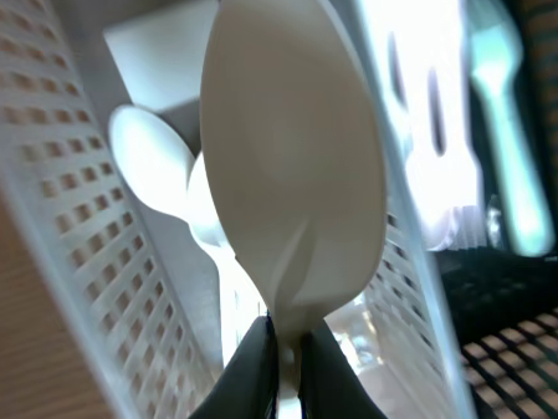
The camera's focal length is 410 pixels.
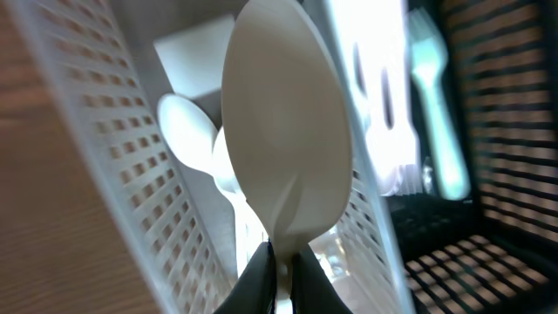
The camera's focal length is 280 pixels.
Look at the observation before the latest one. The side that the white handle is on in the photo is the right.
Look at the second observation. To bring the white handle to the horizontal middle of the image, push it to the left.
